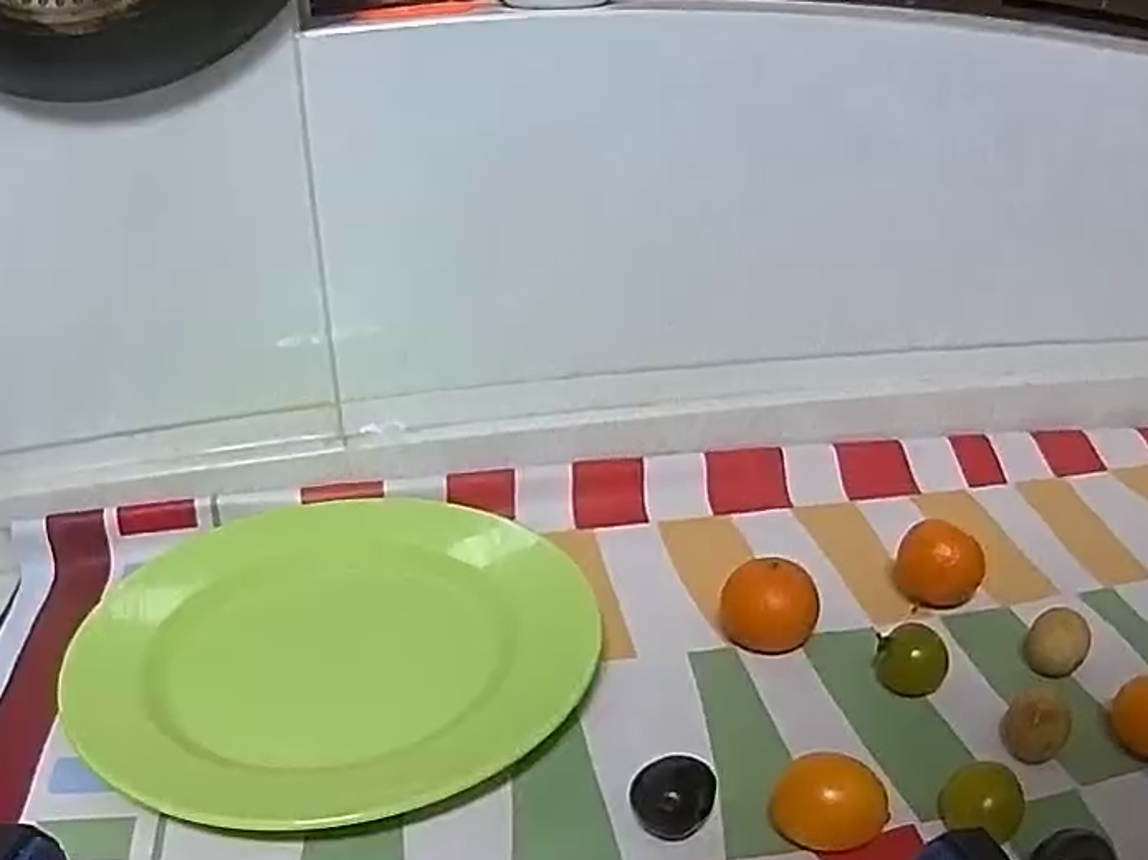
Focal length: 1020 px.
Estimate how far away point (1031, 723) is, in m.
0.325
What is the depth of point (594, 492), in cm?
51.3
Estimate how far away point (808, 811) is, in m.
0.299
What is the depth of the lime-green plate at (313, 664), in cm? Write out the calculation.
Physical size ≈ 21.7 cm
Edge pixels: (59, 699), (601, 631)
Size in pixels = √((601 − 59)² + (699 − 631)²) = 546 px
Distance from the camera = focal length × physical size / size in pixels = 1020 × 21.7 / 546 = 40.5 cm
